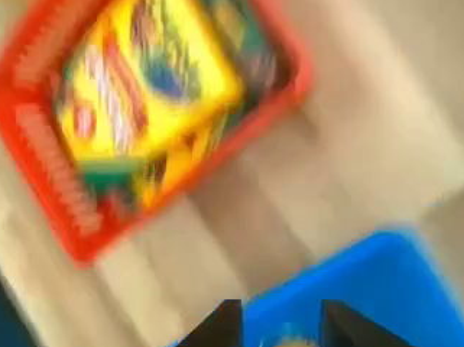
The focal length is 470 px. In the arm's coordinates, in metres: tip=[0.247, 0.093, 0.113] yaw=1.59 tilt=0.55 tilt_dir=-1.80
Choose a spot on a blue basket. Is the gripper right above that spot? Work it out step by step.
Blue basket: pixel (377, 276)
Going straight down, the gripper lands at: (374, 250)
Offset right in the image ≈ -0.012 m
Offset up in the image ≈ -0.027 m
Image right, in the arm's axes = (cos(yaw), sin(yaw)) = (cos(1.59), sin(1.59)) = (-0.019, 1.000)
Image up, in the arm's axes = (-sin(yaw), cos(yaw)) = (-1.000, -0.019)
Move = offset right × image right + offset up × image up = -0.012 × (-0.019, 1.000) + (-0.027) × (-1.000, -0.019) = (0.027, -0.011) m
New position = tip + move = (0.247, 0.093) + (0.027, -0.011) = (0.274, 0.082) m
Distance to move = √(0.027² + (-0.011)²) = 0.029 m
Lined up (within 0.02 m)? 0.029 ≥ 0.02, so no
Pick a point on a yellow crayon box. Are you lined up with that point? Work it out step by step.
Yellow crayon box: pixel (151, 78)
Going straight down, the gripper lands at: (374, 250)
Offset right in the image ≈ -0.107 m
Offset up in the image ≈ 0.064 m
Image right, in the arm's axes = (cos(yaw), sin(yaw)) = (cos(1.59), sin(1.59)) = (-0.019, 1.000)
Image up, in the arm's axes = (-sin(yaw), cos(yaw)) = (-1.000, -0.019)
Move = offset right × image right + offset up × image up = -0.107 × (-0.019, 1.000) + 0.064 × (-1.000, -0.019) = (-0.062, -0.108) m
New position = tip + move = (0.247, 0.093) + (-0.062, -0.108) = (0.185, -0.015) m
Distance to move = √((-0.062)² + (-0.108)²) = 0.125 m
Lined up (within 0.02 m)? 0.125 ≥ 0.02, so no
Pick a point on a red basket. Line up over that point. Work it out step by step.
Red basket: pixel (15, 88)
Going straight down, the gripper lands at: (374, 250)
Offset right in the image ≈ -0.195 m
Offset up in the image ≈ 0.063 m
Image right, in the arm's axes = (cos(yaw), sin(yaw)) = (cos(1.59), sin(1.59)) = (-0.019, 1.000)
Image up, in the arm's axes = (-sin(yaw), cos(yaw)) = (-1.000, -0.019)
Move = offset right × image right + offset up × image up = -0.195 × (-0.019, 1.000) + 0.063 × (-1.000, -0.019) = (-0.059, -0.196) m
New position = tip + move = (0.247, 0.093) + (-0.059, -0.196) = (0.188, -0.103) m
Distance to move = √((-0.059)² + (-0.196)²) = 0.205 m
Lined up before moving (within 0.02 m)? 0.205 ≥ 0.02, so no
